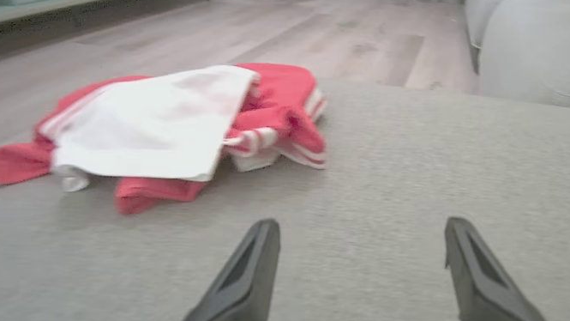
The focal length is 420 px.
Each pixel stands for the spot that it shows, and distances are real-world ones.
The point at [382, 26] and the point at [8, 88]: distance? 183 cm
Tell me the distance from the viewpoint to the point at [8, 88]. 154 cm
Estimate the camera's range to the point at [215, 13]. 265 cm
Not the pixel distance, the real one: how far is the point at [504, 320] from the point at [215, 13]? 277 cm
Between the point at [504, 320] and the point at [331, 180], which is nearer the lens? the point at [504, 320]
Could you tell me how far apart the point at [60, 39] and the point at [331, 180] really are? 212 cm
